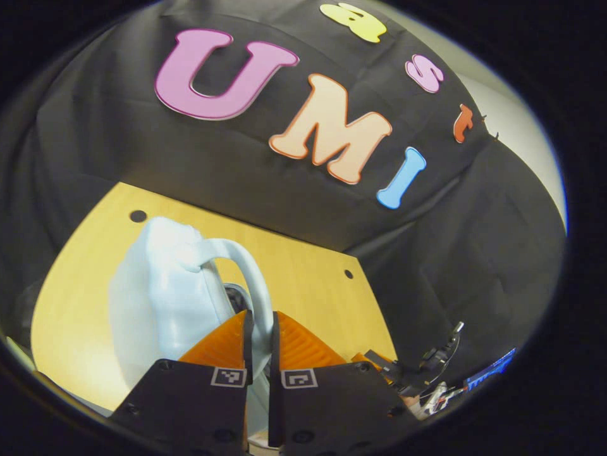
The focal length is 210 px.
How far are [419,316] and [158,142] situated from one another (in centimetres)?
129.9

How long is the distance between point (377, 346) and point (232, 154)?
0.855 meters

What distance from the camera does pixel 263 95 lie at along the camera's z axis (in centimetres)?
39.2

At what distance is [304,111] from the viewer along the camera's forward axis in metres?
0.451

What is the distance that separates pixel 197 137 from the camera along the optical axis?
0.434 m

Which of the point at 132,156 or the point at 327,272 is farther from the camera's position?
the point at 327,272

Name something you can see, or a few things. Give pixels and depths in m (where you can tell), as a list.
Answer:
- suitcase [158,297]
- wooden desk [303,273]: 0.693 m

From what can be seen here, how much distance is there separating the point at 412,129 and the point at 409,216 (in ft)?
1.500

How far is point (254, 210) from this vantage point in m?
0.675

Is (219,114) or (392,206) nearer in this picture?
(219,114)

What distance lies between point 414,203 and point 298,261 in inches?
22.98

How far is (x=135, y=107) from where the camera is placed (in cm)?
29.7

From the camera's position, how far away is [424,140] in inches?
23.49

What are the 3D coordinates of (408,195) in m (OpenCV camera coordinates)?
(0.443, -0.152, 0.759)

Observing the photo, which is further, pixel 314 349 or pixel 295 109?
pixel 295 109

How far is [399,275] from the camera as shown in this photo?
35.93 inches

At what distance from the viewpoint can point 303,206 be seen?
0.700 metres

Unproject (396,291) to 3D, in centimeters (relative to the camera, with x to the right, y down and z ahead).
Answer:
(48.6, 35.5, 91.4)
